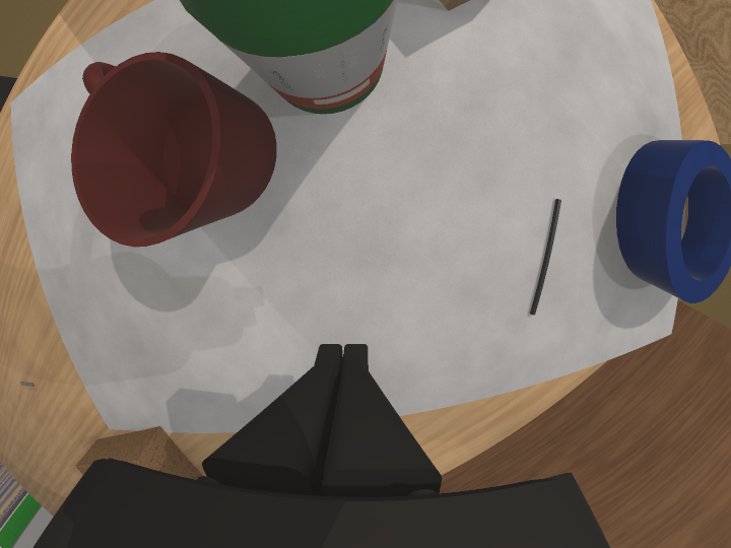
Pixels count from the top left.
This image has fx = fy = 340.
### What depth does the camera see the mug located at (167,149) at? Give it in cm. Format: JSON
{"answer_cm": 16.2}

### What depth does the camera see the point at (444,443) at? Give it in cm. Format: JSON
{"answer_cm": 23.1}

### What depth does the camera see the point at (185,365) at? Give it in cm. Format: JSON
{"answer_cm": 20.8}

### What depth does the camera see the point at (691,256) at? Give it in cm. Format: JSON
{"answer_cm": 16.9}

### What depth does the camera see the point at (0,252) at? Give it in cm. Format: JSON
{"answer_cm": 18.0}

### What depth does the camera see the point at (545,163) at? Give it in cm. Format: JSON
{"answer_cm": 17.2}

